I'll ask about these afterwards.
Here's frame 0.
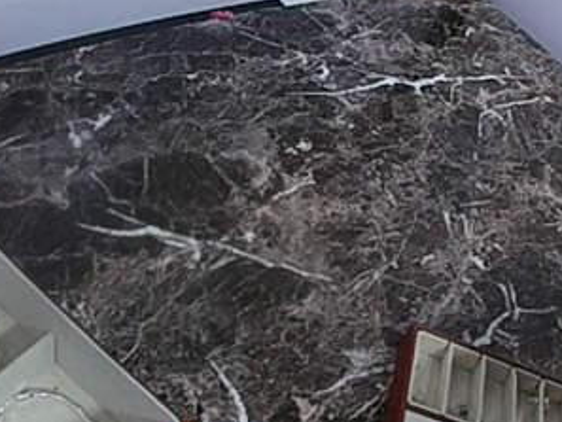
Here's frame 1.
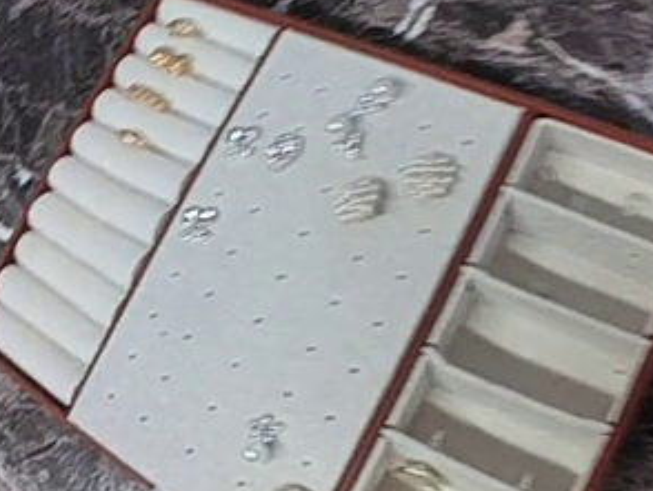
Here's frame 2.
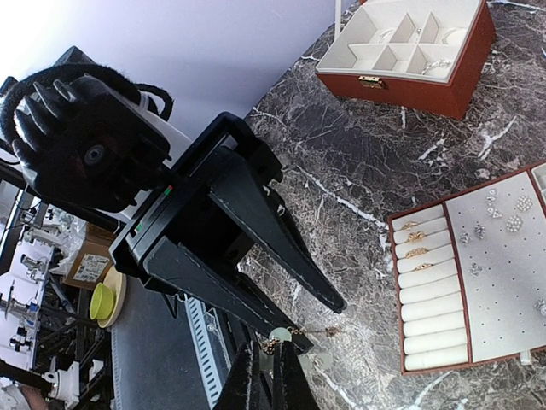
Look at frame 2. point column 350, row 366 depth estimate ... 258 millimetres
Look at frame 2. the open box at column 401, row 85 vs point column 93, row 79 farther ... The open box at column 401, row 85
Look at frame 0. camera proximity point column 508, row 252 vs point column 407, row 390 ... Point column 407, row 390
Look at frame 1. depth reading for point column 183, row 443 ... 217 millimetres
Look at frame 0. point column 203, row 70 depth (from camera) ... 538 millimetres
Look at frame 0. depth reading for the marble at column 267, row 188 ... 471 millimetres
